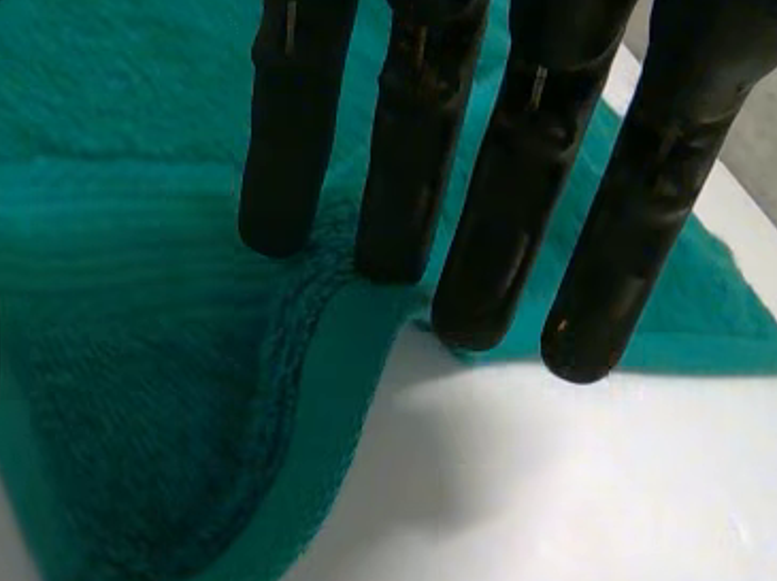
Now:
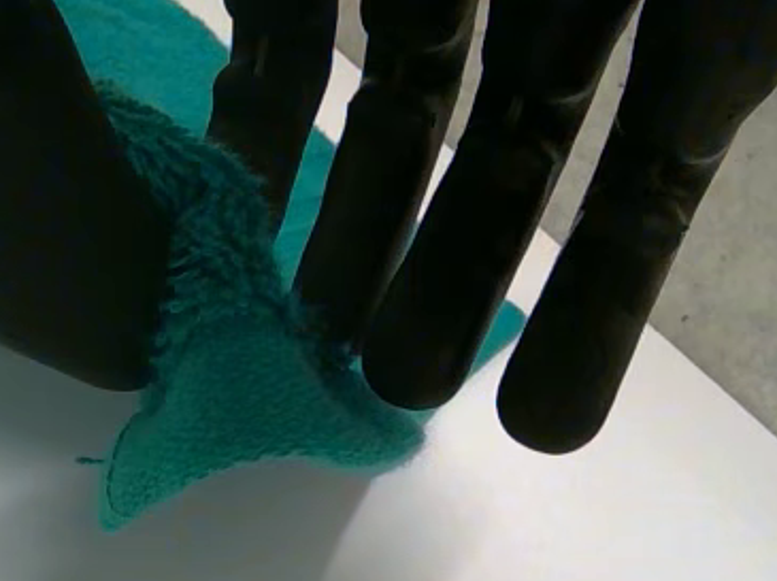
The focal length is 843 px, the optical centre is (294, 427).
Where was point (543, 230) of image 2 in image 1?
out of view
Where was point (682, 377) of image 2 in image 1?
out of view
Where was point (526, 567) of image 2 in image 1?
out of view
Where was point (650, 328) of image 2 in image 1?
out of view
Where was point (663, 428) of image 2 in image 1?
out of view
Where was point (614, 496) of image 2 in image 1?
out of view
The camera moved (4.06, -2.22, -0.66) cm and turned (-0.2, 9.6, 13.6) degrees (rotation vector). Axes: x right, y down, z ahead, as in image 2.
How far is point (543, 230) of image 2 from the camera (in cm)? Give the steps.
In image 1: out of view, so can't triangulate
Depth ≈ 58.8 cm
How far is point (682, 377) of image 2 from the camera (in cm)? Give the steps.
In image 1: out of view, so can't triangulate
Depth ≈ 52.7 cm
